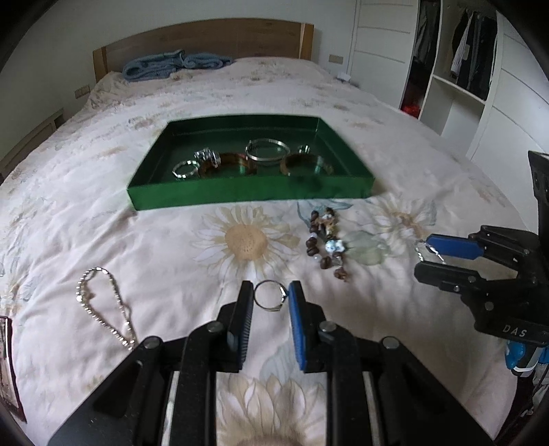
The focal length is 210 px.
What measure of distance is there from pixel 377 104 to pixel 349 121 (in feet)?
1.62

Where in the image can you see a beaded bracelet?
[326,241]

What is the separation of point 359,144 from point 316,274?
0.997 ft

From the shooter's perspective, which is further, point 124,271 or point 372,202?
point 372,202

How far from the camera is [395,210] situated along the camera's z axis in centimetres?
24.4

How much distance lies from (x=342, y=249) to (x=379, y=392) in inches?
6.07

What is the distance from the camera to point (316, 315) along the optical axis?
0.290ft

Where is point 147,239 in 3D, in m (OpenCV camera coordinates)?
(-0.127, 0.009, 0.190)

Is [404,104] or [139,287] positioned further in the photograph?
[404,104]

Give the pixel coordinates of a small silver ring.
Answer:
(269, 298)

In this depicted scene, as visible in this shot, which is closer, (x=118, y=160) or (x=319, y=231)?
(x=319, y=231)

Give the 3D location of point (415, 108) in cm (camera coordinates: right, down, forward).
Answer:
(120.5, -102.9, 123.9)

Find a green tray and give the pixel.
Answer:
[247,194]

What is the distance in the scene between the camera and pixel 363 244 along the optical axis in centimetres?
20.6

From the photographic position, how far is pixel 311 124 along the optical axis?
1.259 ft

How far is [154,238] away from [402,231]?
28.0 centimetres

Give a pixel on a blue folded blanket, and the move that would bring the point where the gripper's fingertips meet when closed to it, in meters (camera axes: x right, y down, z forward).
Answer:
(172, 65), offset (-0.636, -1.097, 0.789)

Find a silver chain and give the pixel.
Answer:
[102,305]

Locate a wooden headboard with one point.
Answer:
(206, 37)

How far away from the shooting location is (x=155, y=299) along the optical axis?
5.97 inches

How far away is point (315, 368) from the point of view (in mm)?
67

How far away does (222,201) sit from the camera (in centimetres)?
22.8

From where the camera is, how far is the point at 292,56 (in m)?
1.34
